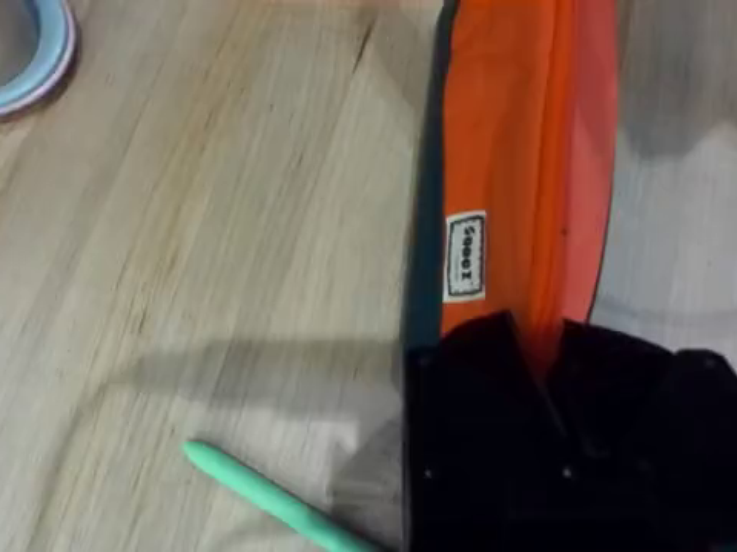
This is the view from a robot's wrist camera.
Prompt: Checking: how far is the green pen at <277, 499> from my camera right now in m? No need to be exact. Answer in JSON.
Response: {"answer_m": 0.23}

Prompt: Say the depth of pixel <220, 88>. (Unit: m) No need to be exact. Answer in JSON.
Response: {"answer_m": 0.28}

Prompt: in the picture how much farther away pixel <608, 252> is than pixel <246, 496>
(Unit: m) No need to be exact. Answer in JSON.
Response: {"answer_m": 0.04}

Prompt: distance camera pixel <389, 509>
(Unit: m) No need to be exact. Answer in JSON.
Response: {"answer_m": 0.24}

